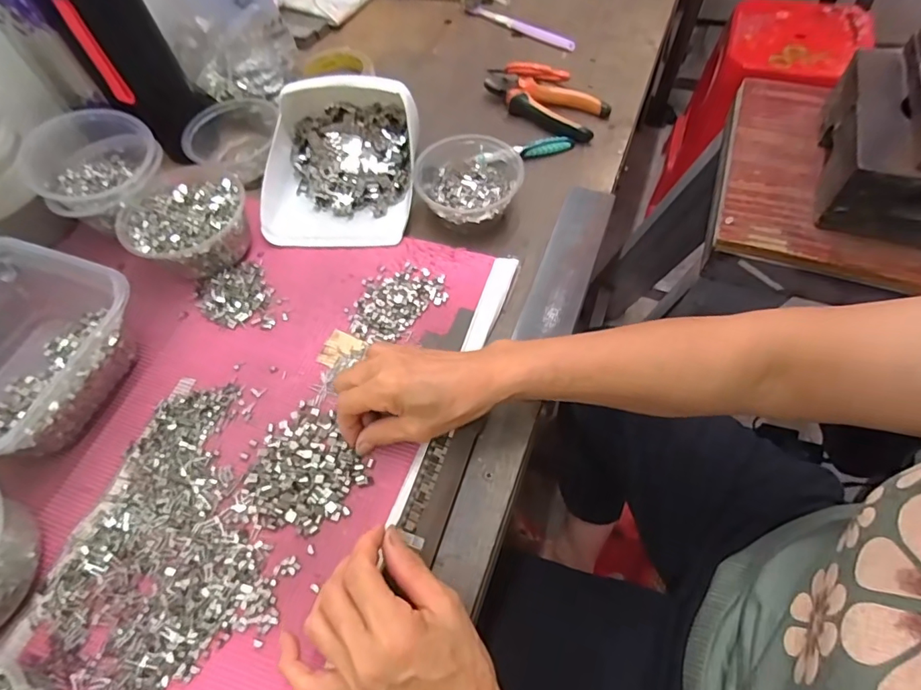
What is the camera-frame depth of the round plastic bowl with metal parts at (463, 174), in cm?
52.1
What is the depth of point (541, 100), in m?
0.593
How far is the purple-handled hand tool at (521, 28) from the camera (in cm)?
70.4
